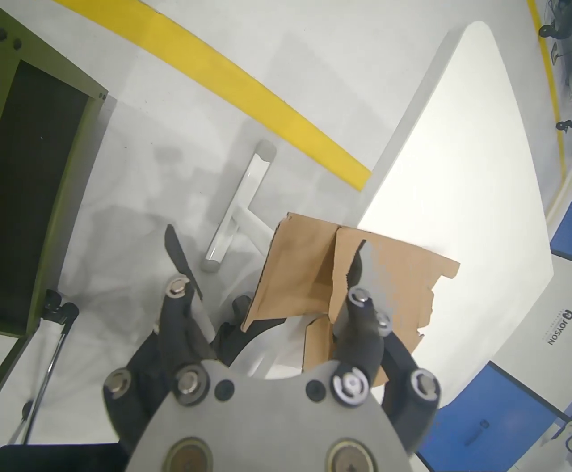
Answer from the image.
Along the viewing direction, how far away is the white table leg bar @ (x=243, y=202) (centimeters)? Around 73.8 centimeters.
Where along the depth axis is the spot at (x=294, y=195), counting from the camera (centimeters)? About 82.0 centimeters from the camera.
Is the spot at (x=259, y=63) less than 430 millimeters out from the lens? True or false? False
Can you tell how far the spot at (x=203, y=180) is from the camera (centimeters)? 68.6 centimeters.
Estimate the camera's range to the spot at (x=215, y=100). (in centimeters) The spot at (x=215, y=100) sits about 62.2 centimeters away.
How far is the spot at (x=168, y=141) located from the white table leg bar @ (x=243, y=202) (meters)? Roughly 0.289 meters.
